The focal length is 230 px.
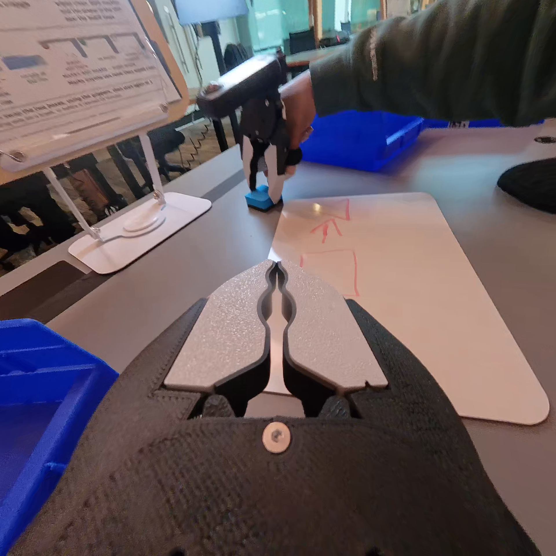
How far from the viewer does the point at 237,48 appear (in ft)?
10.629

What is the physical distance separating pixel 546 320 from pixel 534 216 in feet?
0.561

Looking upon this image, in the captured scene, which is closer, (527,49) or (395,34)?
(527,49)

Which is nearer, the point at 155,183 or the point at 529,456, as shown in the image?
the point at 529,456

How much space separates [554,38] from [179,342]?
383 millimetres

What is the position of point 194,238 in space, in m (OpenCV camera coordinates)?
(-0.135, -0.064, 0.378)

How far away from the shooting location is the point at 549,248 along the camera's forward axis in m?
0.253

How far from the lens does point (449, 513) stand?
0.040m

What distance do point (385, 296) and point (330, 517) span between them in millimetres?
228

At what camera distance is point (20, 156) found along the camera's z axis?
250mm

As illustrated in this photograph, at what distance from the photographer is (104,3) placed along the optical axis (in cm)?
29.8

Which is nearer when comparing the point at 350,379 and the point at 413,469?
the point at 413,469

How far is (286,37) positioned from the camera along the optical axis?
4.647 meters

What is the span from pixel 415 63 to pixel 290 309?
0.335 m

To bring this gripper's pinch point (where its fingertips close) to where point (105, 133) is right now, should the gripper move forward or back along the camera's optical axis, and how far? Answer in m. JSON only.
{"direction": "forward", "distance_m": 0.149}

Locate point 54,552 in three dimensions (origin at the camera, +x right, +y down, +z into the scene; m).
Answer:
(-0.035, 0.043, 0.036)

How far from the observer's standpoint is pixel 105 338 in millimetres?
262

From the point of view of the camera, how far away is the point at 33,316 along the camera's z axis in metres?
0.306

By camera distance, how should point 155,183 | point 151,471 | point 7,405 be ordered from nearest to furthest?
point 151,471 → point 7,405 → point 155,183

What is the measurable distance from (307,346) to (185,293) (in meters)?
0.250

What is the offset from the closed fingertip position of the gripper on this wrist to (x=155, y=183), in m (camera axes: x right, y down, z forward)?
(-0.237, -0.174, 0.306)

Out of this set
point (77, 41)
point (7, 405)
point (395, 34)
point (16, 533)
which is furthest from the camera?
point (77, 41)

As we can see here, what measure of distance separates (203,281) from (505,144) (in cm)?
60.1

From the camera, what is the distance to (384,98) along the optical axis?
29.8 cm

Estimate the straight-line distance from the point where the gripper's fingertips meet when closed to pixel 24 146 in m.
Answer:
0.327

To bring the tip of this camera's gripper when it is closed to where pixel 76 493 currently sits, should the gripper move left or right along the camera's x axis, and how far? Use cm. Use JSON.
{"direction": "left", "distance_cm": 3.8}

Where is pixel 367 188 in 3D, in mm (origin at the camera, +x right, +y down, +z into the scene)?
(155, -156, 406)
